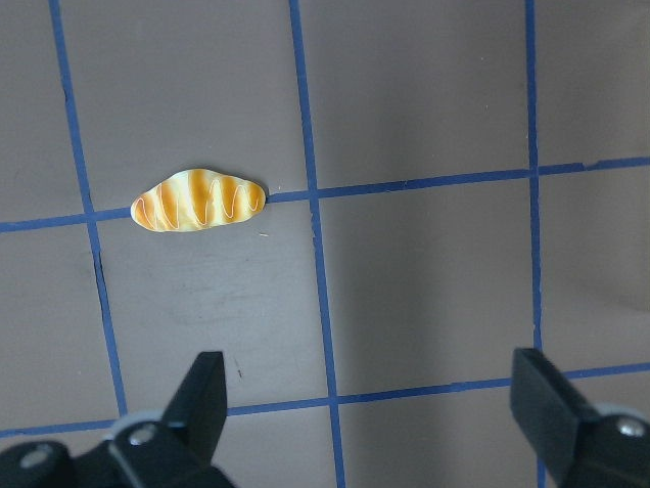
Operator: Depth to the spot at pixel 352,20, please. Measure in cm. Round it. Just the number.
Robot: 48
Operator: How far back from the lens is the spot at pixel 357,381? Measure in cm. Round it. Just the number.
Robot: 54
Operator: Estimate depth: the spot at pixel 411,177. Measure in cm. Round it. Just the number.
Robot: 51
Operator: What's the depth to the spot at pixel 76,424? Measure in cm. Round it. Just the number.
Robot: 55
